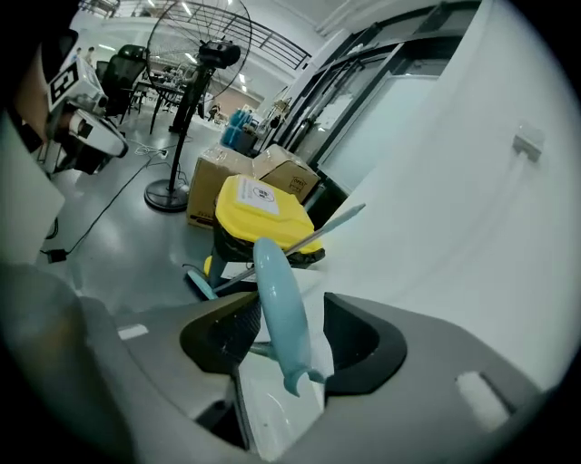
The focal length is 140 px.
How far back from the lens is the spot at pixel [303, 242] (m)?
0.386
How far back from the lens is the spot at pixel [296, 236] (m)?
0.456
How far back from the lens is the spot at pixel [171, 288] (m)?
0.546
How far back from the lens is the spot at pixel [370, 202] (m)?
0.408
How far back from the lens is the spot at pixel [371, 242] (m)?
0.385
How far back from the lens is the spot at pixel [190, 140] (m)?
1.985
